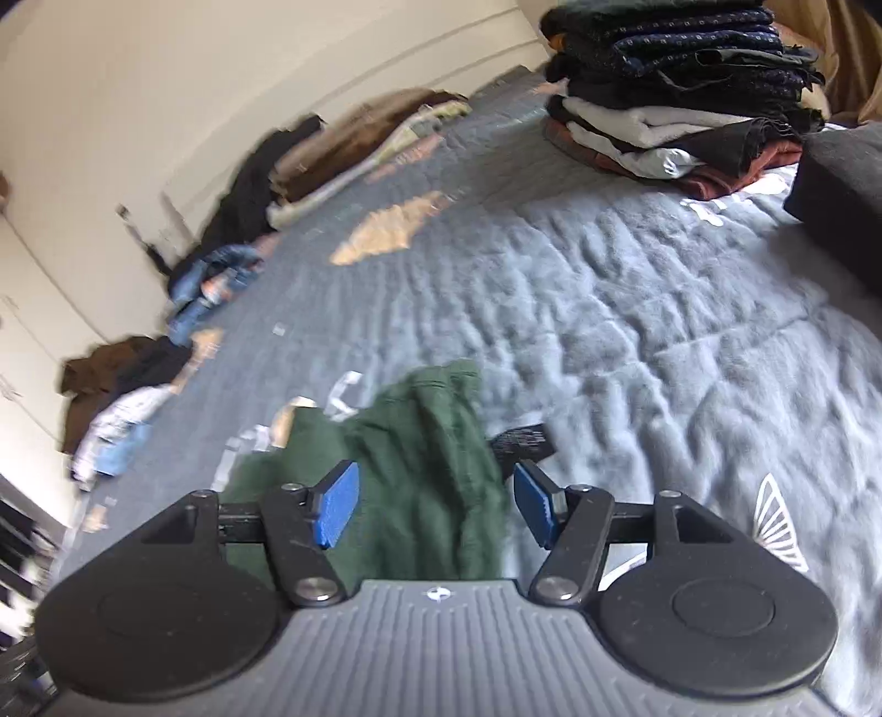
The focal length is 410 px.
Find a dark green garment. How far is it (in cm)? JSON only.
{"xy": [433, 499], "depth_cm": 22.6}
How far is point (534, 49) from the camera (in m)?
1.237
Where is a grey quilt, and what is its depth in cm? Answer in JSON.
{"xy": [690, 347], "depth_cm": 22.1}
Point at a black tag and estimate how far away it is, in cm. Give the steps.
Location: (528, 442)
Opposite edges: (496, 459), (548, 435)
Size in the image = sqrt((548 - 496)**2 + (459 - 435)**2) = 57 px
Actual size ~ 3.6 cm
Distance from the camera = focal length * actual size / size in the image = 410 * 3.6 / 57 = 25.9 cm
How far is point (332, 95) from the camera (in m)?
1.323
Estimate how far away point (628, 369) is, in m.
0.239
